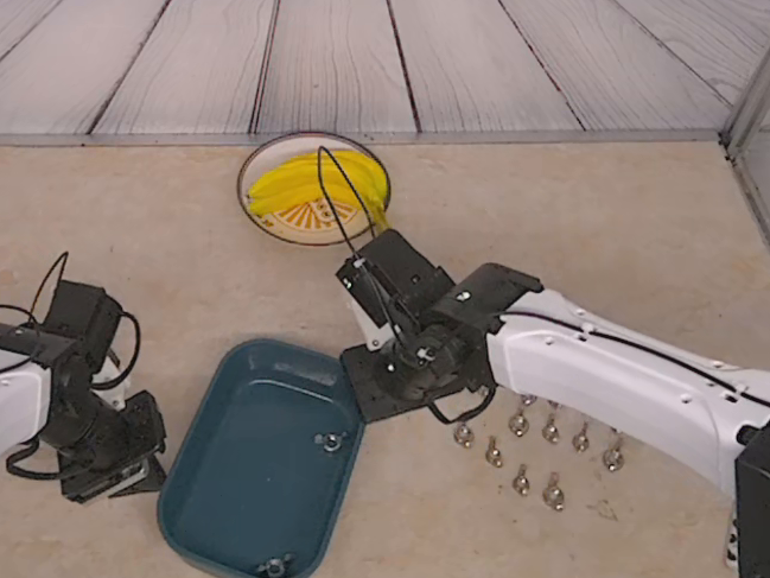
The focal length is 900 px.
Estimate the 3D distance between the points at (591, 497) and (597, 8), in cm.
58.8
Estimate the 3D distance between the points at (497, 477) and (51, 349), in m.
0.504
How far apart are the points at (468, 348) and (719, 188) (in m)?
0.735
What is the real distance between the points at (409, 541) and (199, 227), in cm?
45.6
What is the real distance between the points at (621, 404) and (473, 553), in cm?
39.3
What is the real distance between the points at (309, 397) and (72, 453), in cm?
30.4
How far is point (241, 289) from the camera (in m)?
1.085
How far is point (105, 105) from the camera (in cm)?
123.5
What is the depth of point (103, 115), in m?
1.251
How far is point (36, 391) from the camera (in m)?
0.627
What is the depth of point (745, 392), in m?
0.503
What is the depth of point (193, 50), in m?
1.163
